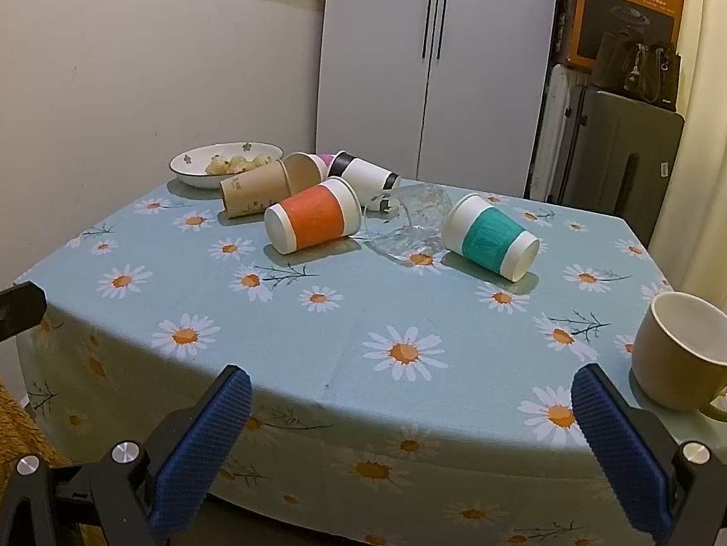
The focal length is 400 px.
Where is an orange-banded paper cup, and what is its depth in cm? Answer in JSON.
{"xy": [324, 211], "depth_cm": 42.2}
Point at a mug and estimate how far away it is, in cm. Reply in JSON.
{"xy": [675, 369], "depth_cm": 24.0}
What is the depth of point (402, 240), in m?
0.483
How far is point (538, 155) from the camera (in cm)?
167.3
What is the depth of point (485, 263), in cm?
42.5
